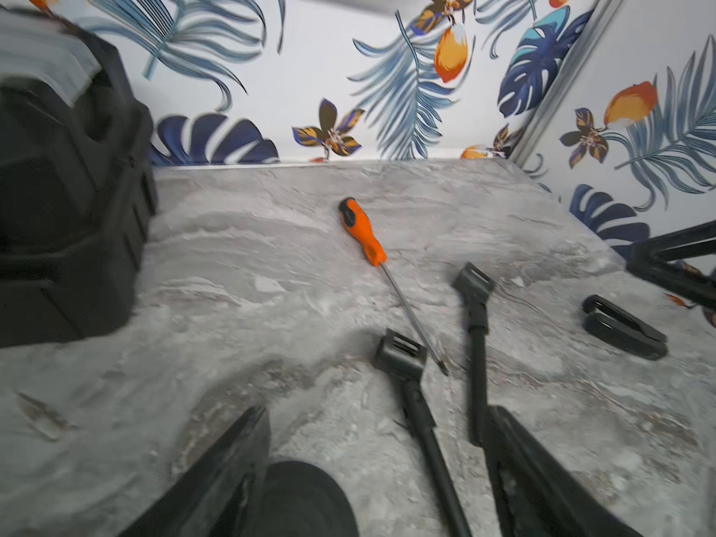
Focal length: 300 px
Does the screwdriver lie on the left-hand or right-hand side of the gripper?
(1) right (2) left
(2)

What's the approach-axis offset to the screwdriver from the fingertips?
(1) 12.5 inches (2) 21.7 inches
(1)

